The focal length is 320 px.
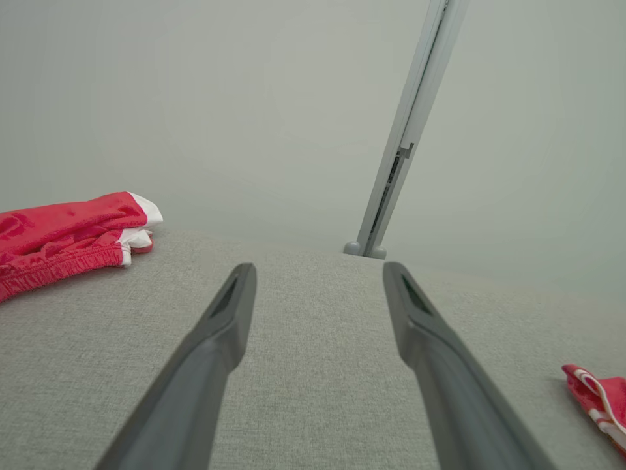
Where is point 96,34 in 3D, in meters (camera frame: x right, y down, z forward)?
(-0.395, -0.365, 0.569)

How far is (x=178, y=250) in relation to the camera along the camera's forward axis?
375mm

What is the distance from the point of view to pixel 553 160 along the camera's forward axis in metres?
0.721

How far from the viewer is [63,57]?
0.582 m

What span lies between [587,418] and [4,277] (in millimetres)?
478

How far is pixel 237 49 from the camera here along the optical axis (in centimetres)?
59.5

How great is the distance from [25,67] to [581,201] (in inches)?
49.36

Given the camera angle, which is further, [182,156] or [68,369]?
[182,156]

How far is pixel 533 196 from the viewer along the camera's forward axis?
76.2 cm

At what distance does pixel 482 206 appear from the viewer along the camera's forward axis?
767 mm

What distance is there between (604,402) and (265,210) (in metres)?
0.637

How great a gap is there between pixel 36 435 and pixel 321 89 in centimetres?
63.0

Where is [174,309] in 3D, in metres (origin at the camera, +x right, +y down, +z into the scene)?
(-0.119, 0.064, 0.280)

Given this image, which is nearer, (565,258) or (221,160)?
(221,160)

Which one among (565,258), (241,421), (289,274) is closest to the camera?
(241,421)

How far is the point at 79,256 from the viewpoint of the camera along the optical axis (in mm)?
284

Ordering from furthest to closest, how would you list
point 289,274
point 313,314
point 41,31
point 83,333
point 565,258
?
point 565,258, point 41,31, point 289,274, point 313,314, point 83,333

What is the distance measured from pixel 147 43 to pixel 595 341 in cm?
83.6

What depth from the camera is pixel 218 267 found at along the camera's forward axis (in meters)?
0.356

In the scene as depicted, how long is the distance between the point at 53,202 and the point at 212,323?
32.64 inches

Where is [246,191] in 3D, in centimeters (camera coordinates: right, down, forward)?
(-15.0, -9.7, 72.1)

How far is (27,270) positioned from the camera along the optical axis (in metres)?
0.250

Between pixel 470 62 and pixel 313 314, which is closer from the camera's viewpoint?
pixel 313 314
